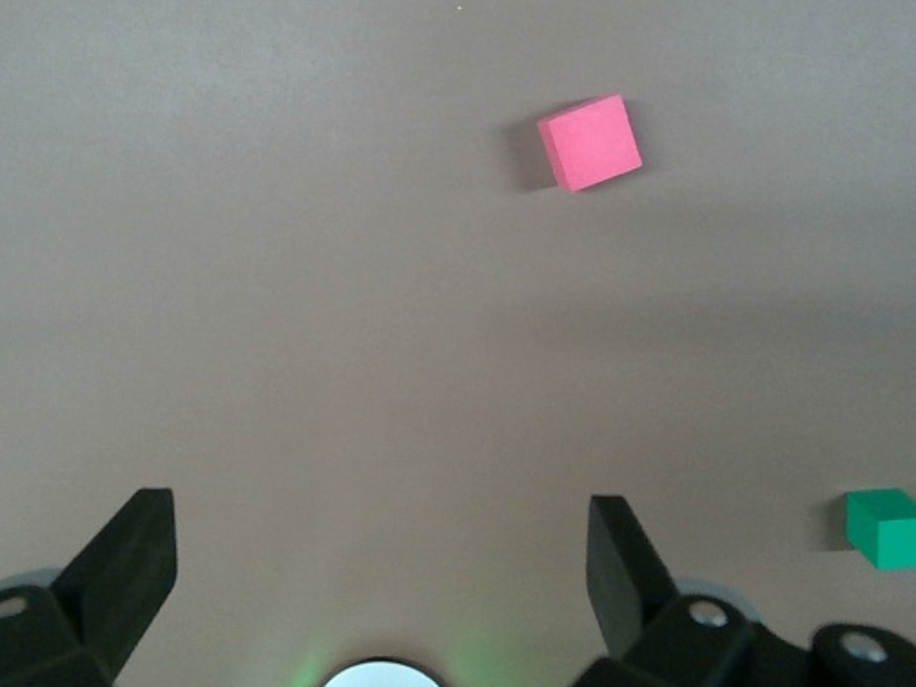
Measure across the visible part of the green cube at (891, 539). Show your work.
True size ≈ 6.9 cm
Endpoints: (891, 490), (891, 568)
Size in the image = 568 - 490 = 78 px
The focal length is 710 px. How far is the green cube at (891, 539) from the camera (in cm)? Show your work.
Depth = focal length * true size / size in the image = 710 * 6.9 / 78 = 62.8 cm
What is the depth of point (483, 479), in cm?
66.9
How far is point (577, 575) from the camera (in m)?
0.69
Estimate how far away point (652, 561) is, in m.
0.12
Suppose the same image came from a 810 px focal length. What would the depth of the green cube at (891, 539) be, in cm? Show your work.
Depth = focal length * true size / size in the image = 810 * 6.9 / 78 = 71.7 cm
